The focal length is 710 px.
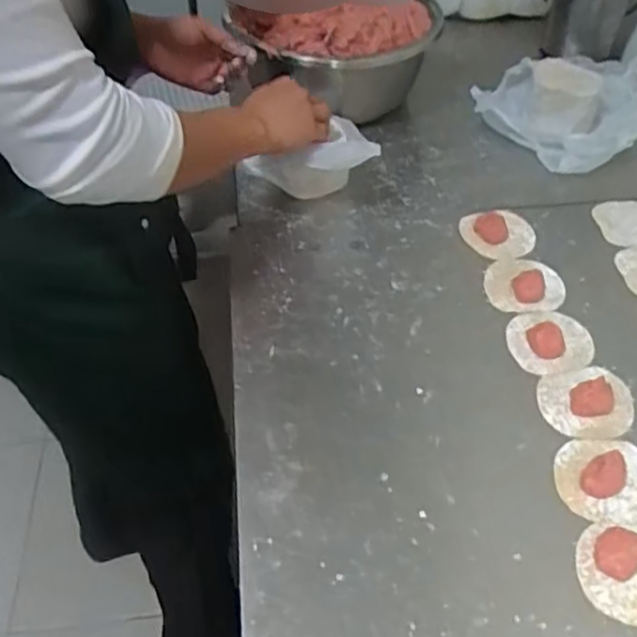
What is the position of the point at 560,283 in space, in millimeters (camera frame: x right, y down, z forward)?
(254, -37, 739)

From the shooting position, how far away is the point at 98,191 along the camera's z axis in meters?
0.525

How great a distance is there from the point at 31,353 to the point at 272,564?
15.24 inches

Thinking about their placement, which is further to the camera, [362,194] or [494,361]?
[362,194]

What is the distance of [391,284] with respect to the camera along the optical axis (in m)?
0.733

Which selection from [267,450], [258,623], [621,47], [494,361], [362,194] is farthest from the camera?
[621,47]

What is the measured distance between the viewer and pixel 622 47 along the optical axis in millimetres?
1050

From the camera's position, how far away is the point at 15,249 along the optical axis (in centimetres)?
64.4

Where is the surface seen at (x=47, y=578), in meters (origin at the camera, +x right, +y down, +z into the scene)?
(-0.496, 0.475, 1.319)

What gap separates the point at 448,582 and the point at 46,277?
449 mm

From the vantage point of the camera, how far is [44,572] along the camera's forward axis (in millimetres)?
1327

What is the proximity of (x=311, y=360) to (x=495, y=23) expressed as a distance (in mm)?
731

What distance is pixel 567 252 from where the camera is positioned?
78.4 cm

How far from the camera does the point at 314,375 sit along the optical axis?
2.172ft

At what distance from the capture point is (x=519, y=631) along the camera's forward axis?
0.510 metres

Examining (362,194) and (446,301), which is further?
(362,194)

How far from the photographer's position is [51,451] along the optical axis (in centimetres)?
154.3

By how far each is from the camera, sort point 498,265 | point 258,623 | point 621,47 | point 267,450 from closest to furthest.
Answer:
1. point 258,623
2. point 267,450
3. point 498,265
4. point 621,47

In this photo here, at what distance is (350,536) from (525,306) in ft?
0.994

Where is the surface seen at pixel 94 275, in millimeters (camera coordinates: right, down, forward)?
(-218, -42, 689)

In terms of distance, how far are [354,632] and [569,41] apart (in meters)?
0.919

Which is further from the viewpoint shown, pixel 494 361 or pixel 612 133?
pixel 612 133

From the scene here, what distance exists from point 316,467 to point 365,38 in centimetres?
56.6
